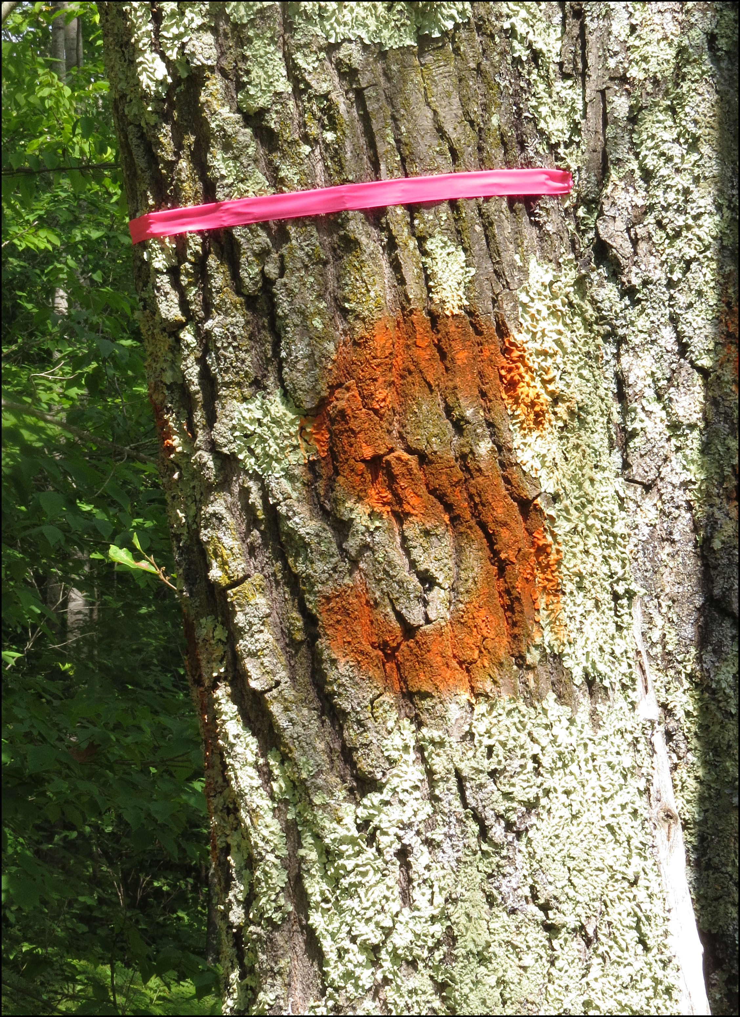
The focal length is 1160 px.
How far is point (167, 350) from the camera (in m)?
1.189
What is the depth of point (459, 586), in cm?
110.9
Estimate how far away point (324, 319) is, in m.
1.111
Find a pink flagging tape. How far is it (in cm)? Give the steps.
Location: (348, 199)
Endpoints: (128, 224), (570, 175)
Apparent size = √((570 − 128)² + (224 − 175)²) = 445 px
Physical size ≈ 43.0 cm
Depth = focal length × physical size ÷ apparent size = 1160 × 43.0 ÷ 445 = 112.1 cm
